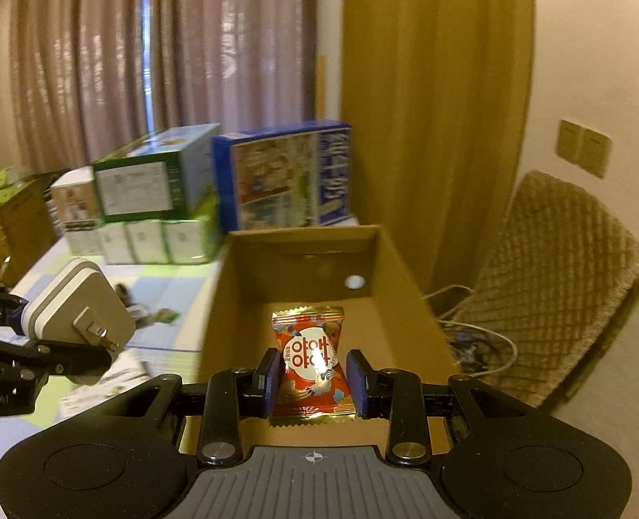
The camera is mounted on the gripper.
Input: The spot at x=449, y=160 or the spot at x=184, y=270: which one is nearer the camera? Reply in plain English.
Output: It's the spot at x=184, y=270.
Input: What's the distance from my viewpoint to the spot at x=292, y=32? Reply in plain English.
Output: It's roughly 1207 mm from the lens.
Input: Is the spot at x=212, y=196 further back in the scene than the spot at x=189, y=213? (Y/N)
Output: Y
